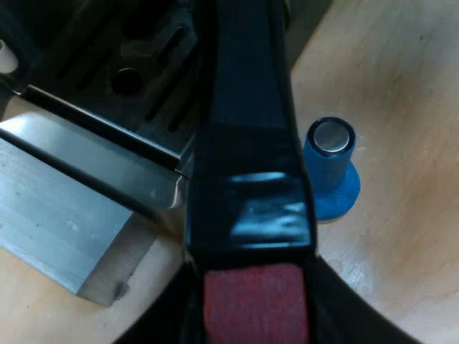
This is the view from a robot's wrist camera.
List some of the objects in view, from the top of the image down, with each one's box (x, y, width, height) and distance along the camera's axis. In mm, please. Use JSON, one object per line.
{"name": "white plastic part", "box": [0, 39, 19, 35], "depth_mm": 240}
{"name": "blue cylinder", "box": [303, 117, 57, 104], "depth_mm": 225}
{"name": "metal block", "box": [0, 139, 154, 166], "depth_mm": 231}

